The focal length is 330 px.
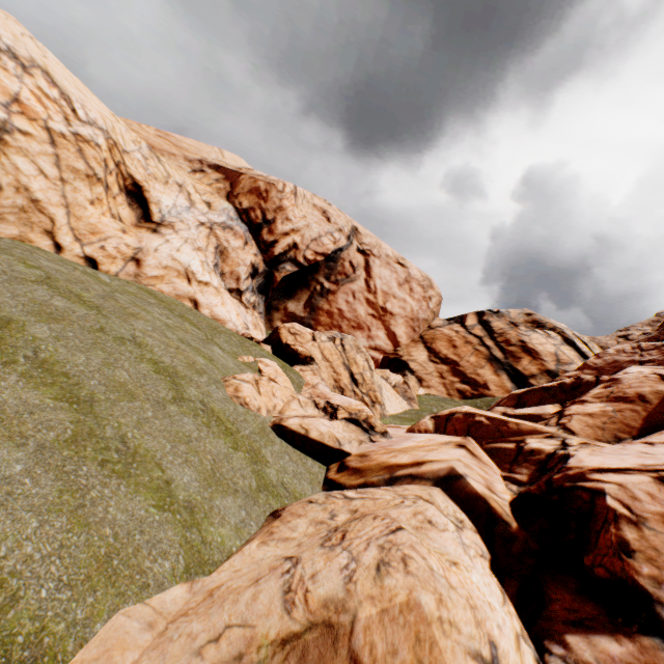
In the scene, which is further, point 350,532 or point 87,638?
point 350,532

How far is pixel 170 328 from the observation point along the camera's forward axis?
46.7ft

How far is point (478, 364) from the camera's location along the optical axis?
109 ft

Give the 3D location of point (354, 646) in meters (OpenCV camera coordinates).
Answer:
(0.28, 3.95, 4.16)

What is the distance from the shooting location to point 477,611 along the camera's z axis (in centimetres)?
478

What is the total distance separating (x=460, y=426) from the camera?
49.1 feet

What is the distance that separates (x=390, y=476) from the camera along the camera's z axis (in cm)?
1032

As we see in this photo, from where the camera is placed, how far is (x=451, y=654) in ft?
13.8

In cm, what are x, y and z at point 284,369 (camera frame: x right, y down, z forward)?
(-261, 209, 1836)

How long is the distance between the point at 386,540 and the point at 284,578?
172 centimetres

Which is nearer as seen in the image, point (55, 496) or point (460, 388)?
point (55, 496)

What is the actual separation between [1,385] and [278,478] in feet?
22.5

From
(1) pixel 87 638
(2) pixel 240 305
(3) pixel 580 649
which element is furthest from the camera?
(2) pixel 240 305

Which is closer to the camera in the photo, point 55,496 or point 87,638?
point 87,638

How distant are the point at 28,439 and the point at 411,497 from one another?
8.41 m

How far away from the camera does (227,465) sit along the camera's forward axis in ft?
29.1

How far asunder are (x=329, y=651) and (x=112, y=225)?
22.9 metres

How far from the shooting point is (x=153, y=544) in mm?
5984

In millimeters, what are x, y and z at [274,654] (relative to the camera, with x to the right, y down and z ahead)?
(-709, 3965, 4086)

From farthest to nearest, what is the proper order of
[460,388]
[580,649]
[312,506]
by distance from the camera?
[460,388] > [312,506] > [580,649]

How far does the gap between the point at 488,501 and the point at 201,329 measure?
1472 cm

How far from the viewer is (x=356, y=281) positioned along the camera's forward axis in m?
35.9

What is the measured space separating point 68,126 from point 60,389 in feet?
56.4
